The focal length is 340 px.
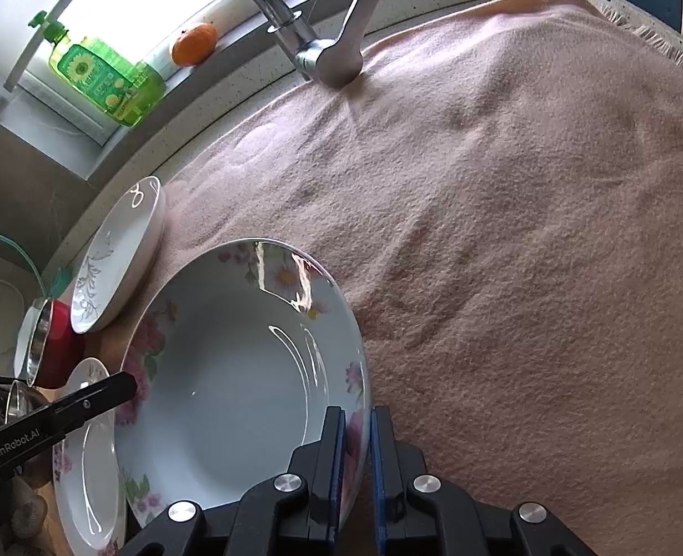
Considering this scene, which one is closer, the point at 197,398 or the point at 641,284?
the point at 641,284

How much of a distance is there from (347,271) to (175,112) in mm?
440

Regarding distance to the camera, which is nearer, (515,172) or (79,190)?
(515,172)

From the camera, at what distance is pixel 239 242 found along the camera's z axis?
181mm

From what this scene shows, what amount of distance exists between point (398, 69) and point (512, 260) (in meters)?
0.190

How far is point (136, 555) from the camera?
0.045m

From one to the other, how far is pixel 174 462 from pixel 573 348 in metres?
0.221

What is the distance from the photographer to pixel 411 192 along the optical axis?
0.180 metres

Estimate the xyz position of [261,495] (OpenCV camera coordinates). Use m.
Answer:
(-0.020, 0.051, 0.068)

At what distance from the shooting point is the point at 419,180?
0.181 m

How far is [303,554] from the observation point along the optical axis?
6.0 cm

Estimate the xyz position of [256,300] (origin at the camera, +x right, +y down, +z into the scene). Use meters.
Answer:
(-0.045, 0.011, 0.181)

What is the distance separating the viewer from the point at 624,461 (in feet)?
0.273

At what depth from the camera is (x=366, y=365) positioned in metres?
0.123

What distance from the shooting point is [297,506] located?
6.9cm

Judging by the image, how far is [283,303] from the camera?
170 millimetres

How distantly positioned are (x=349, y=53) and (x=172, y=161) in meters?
0.352

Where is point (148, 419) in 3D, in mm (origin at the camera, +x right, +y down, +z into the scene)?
(-126, 85, 181)

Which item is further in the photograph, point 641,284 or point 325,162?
point 325,162

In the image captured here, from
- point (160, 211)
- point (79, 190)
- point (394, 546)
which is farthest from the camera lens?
point (79, 190)

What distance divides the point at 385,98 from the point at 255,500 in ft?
0.814

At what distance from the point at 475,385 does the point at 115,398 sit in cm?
19.8

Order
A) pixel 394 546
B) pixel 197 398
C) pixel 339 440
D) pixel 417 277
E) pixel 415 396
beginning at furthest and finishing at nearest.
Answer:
pixel 197 398, pixel 417 277, pixel 415 396, pixel 339 440, pixel 394 546
